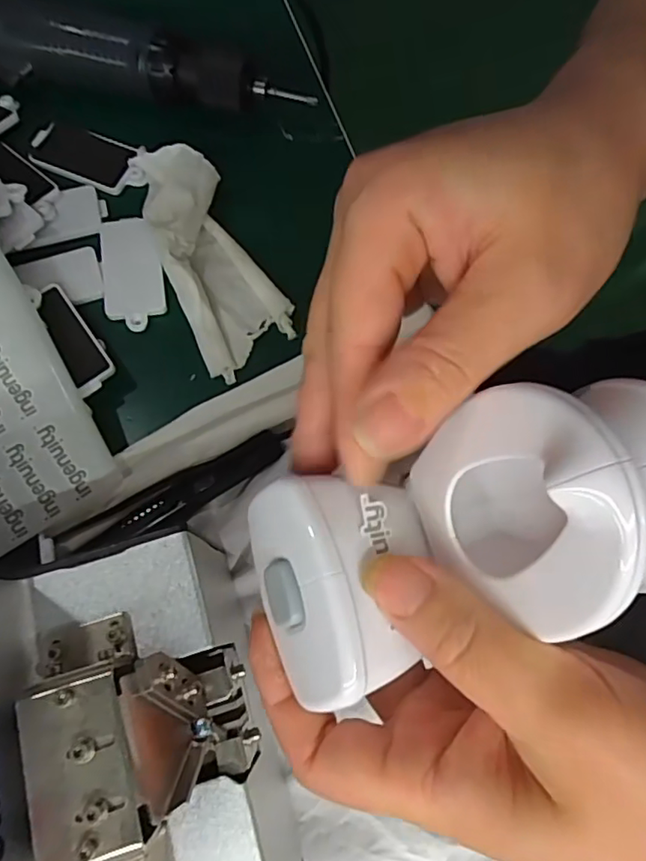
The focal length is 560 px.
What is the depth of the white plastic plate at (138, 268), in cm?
30.5
